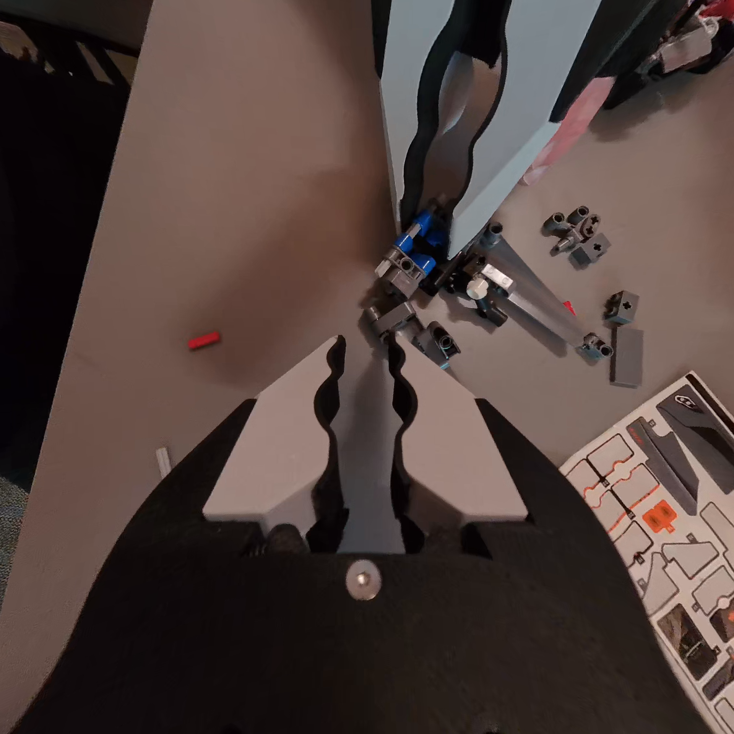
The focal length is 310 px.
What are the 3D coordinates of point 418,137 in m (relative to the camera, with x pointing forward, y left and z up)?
(0.129, -0.021, 0.096)

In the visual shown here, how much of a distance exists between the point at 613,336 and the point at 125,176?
0.291 m

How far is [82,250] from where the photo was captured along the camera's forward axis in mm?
269

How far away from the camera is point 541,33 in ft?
0.306

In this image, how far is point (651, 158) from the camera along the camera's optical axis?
0.192m

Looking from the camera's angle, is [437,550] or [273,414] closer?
[437,550]

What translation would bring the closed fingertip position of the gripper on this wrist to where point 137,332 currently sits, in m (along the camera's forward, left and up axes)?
(0.011, 0.122, 0.003)

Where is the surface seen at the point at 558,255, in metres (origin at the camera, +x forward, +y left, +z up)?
(0.182, -0.113, 0.066)

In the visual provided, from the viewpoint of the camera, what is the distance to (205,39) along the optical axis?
18.6 cm

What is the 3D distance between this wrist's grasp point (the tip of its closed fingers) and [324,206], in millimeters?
86

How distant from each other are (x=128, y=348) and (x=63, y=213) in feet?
0.663

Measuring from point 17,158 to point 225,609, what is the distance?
36.9 cm

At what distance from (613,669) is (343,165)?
21.7 centimetres

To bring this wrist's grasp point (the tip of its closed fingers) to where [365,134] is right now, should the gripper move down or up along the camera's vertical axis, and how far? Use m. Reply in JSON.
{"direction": "up", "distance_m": 0.125}

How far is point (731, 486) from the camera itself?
6.51 inches

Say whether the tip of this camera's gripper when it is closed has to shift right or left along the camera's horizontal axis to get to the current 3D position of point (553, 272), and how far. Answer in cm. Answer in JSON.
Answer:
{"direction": "right", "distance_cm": 10.9}

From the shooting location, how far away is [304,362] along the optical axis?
0.110 m

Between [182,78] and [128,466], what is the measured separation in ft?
0.731

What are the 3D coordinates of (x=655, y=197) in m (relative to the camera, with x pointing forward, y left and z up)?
(0.189, -0.177, 0.104)

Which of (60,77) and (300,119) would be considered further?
(60,77)

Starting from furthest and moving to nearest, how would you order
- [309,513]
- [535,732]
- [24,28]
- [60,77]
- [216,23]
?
[24,28], [60,77], [216,23], [309,513], [535,732]

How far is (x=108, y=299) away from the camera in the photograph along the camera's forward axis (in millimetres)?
165

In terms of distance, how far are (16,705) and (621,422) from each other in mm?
325

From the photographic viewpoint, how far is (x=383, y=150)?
0.184 meters

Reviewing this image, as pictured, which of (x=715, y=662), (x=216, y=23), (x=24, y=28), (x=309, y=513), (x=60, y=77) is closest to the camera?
(x=309, y=513)

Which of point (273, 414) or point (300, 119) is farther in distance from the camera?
point (300, 119)

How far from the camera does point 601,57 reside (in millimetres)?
89
